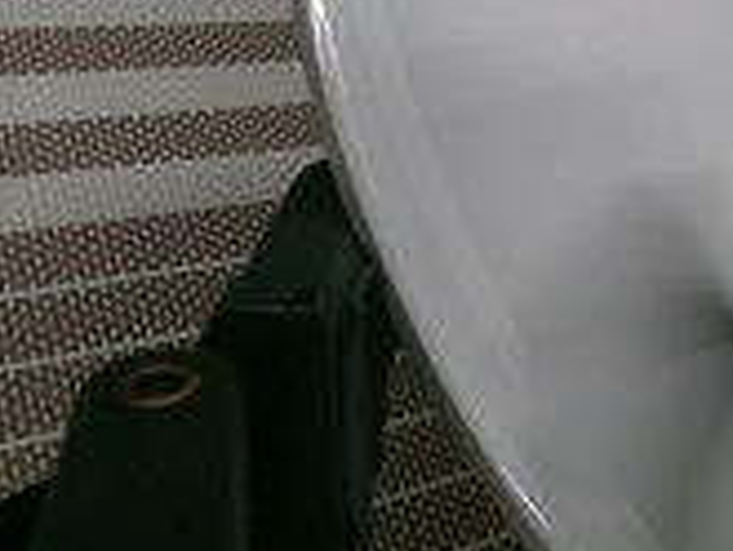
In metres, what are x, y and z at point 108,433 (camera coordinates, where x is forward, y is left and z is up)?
(0.069, 0.017, -0.010)

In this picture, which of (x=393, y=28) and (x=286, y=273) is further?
(x=393, y=28)

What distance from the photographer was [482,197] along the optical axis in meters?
0.097

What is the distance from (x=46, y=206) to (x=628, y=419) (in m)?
0.127

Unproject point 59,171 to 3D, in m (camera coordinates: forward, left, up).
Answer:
(0.189, 0.057, 0.020)

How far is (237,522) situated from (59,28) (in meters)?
0.165

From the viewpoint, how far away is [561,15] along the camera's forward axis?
113mm

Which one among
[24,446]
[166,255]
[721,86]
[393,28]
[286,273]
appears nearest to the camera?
[286,273]

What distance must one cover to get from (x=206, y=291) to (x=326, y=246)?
0.358ft

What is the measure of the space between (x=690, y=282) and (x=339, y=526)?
0.047 meters

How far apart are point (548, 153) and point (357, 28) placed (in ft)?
0.081

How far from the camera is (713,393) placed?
3.74 inches

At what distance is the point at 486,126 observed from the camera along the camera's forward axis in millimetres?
100

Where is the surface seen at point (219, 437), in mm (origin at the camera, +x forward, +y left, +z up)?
(68, 9, -11)

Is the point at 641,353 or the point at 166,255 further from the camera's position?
the point at 166,255

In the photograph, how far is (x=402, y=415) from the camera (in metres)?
0.188

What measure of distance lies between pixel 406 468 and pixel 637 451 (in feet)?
0.318

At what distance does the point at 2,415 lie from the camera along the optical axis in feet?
0.548

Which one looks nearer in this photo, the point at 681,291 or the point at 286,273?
the point at 286,273

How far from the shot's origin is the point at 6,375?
0.558 feet

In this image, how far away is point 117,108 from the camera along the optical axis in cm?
19.9

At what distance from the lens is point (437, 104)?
0.098 m

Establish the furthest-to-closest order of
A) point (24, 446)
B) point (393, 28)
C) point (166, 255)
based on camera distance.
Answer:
1. point (166, 255)
2. point (24, 446)
3. point (393, 28)
